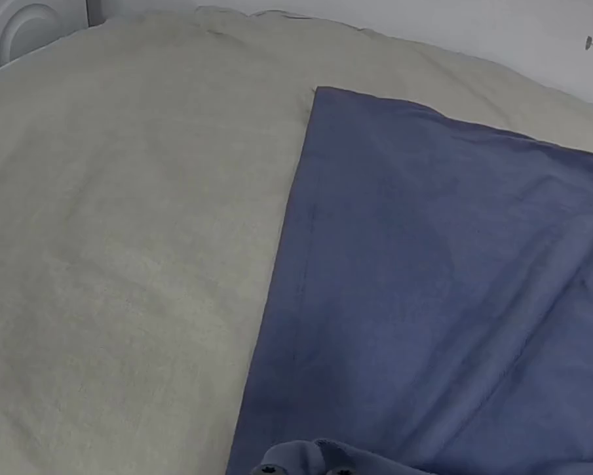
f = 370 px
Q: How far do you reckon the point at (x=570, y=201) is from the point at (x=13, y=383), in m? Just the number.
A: 0.477
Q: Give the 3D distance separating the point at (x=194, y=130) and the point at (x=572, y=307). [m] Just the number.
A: 0.356
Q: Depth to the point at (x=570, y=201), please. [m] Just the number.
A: 0.318
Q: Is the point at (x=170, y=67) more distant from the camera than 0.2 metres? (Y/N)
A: Y.
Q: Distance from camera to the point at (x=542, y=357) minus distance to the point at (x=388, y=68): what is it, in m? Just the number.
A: -0.408
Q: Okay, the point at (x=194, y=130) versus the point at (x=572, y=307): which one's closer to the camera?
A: point at (x=572, y=307)
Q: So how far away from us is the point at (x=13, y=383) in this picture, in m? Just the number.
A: 0.149
